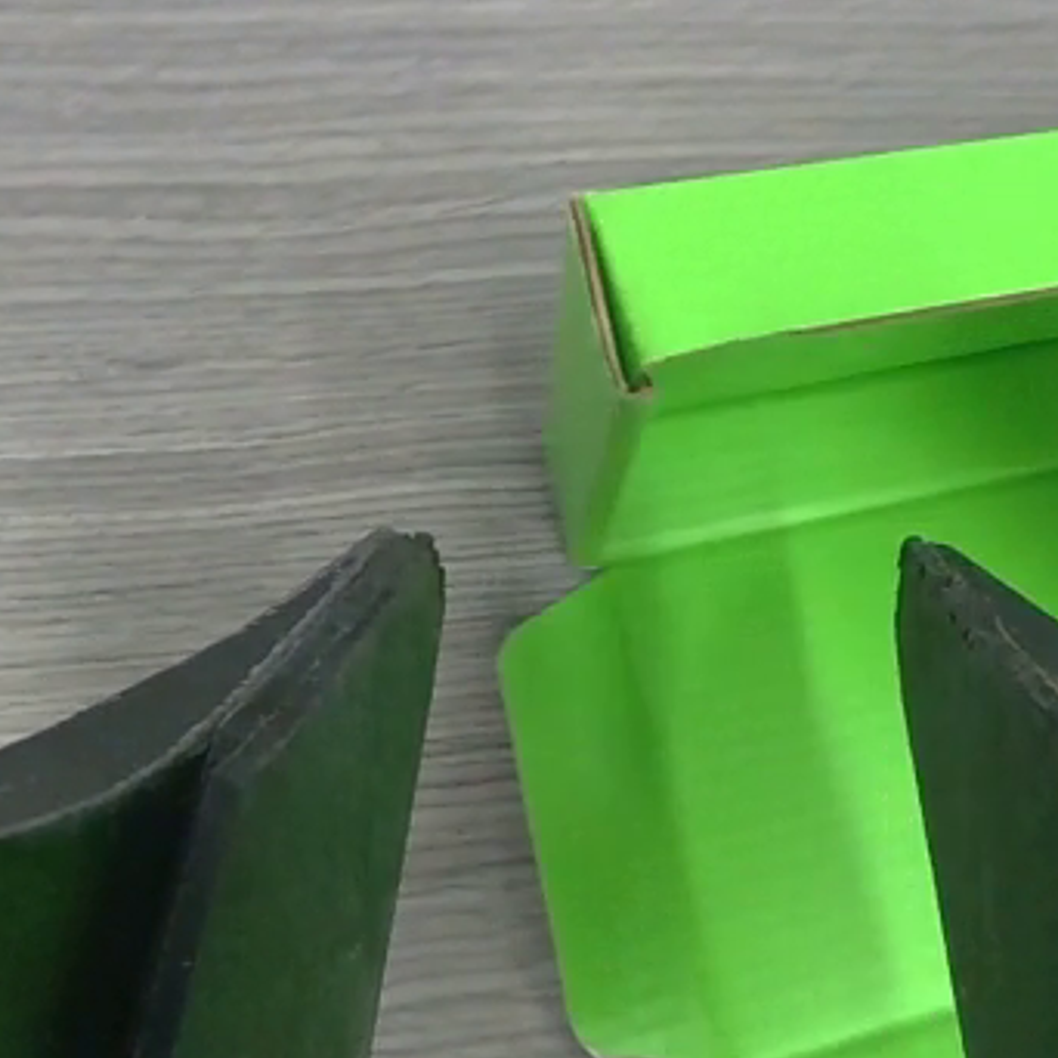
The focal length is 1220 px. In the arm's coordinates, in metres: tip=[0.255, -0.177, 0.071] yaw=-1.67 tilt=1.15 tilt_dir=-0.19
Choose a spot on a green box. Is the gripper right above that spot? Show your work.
Green box: pixel (790, 307)
Where the gripper would land: (606, 616)
Error right in the picture: about 0.008 m
Error up in the picture: about 0.024 m
Picture right, in the arm's axes = (cos(yaw), sin(yaw)) = (cos(-1.67), sin(-1.67)) = (-0.099, -0.995)
Picture up, in the arm's axes = (-sin(yaw), cos(yaw)) = (0.995, -0.099)
Move = error right * picture right + error up * picture up = 0.008 * (-0.099, -0.995) + 0.024 * (0.995, -0.099) = (0.023, -0.010) m
New position = tip + move = (0.255, -0.177) + (0.023, -0.010) = (0.278, -0.187) m
Distance to move = sqrt(0.023^2 + (-0.010)^2) = 0.025 m
Lined up (within 0.02 m)? 0.025 >= 0.02, so no
